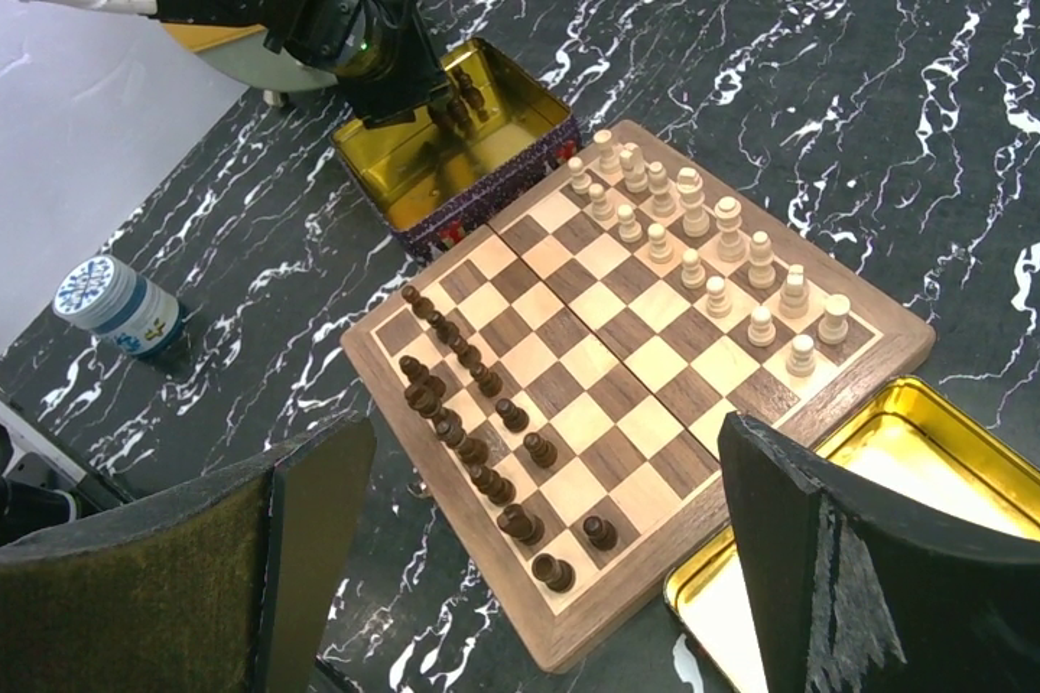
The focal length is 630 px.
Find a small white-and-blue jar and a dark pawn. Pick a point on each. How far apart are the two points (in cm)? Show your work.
Small white-and-blue jar: at (107, 299), depth ≈ 51.5 cm
Dark pawn: at (549, 569), depth ≈ 32.1 cm
Difference in the image plane ≈ 40.6 cm
Depth difference = 51.5 - 32.1 = 19.4 cm
Distance = √(difference in the image plane² + depth difference²) = √(40.6² + 19.4²) = 45.0 cm
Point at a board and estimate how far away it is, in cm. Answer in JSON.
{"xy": [613, 357], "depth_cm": 39.9}
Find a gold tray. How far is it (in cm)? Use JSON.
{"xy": [907, 441], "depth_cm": 34.2}
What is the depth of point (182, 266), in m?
0.612
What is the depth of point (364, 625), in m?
0.386
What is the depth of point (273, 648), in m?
0.100
